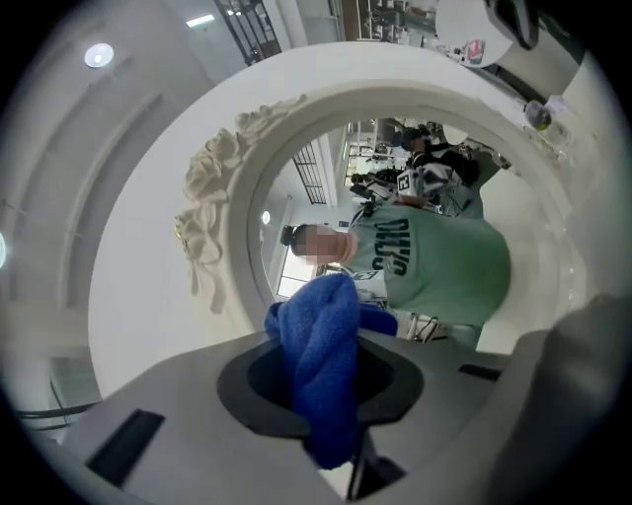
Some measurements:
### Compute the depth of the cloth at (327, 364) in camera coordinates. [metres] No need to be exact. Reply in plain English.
Looking through the camera, the cloth at (327, 364) is about 0.07 m away.

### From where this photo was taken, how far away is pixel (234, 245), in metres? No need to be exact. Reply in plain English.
Pixel (234, 245) lies at roughly 0.13 m from the camera.

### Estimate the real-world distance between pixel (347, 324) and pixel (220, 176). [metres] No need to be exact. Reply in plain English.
A string stretched from pixel (347, 324) to pixel (220, 176) would measure 0.18 m.

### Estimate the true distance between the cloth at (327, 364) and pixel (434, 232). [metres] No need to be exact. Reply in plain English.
A string stretched from the cloth at (327, 364) to pixel (434, 232) would measure 0.58 m.

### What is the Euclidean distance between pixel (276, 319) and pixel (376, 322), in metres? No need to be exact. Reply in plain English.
The distance separating pixel (276, 319) and pixel (376, 322) is roughly 0.08 m.

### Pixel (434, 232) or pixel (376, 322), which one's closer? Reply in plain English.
Of pixel (376, 322) and pixel (434, 232), the camera is closer to pixel (376, 322).

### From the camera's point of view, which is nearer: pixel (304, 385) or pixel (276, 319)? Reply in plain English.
Of pixel (304, 385) and pixel (276, 319), nearest the camera position is pixel (304, 385).

